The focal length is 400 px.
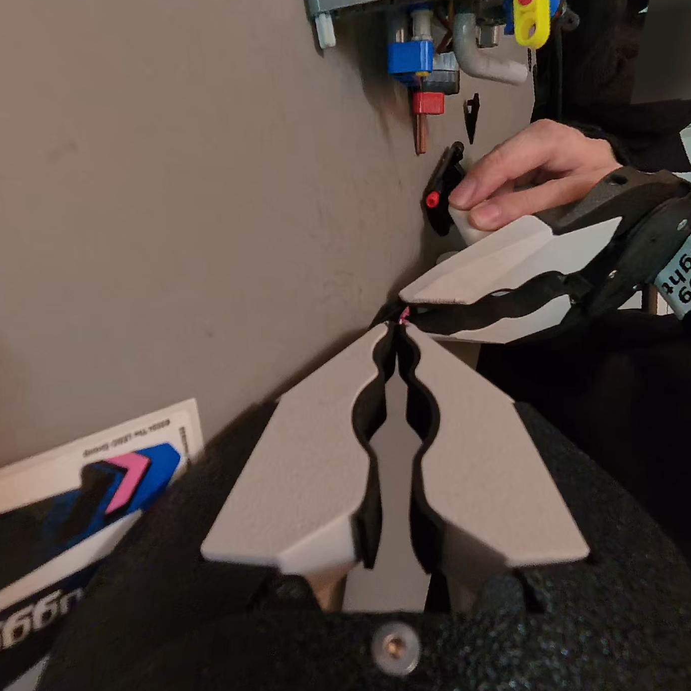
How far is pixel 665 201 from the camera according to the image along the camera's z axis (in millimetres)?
168

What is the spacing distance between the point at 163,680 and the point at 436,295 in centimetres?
13.7

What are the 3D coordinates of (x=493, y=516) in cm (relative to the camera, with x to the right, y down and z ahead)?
(2.6, 3.0, 6.6)

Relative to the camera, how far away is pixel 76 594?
2.77 inches

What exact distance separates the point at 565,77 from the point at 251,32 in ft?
3.385

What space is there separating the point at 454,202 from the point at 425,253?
0.029 metres

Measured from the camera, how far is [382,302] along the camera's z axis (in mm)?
164

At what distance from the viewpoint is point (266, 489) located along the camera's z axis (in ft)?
0.251

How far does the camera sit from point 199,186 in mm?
93

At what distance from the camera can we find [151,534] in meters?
0.070

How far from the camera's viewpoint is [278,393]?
0.112 m

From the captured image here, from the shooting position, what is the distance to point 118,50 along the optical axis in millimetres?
80

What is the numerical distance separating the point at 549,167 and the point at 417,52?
3.94 inches

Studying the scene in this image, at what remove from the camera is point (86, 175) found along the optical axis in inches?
2.94

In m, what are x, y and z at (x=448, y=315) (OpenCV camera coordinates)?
(0.046, -0.013, 0.175)

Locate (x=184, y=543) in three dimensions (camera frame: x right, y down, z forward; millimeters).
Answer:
(-26, 33, 68)
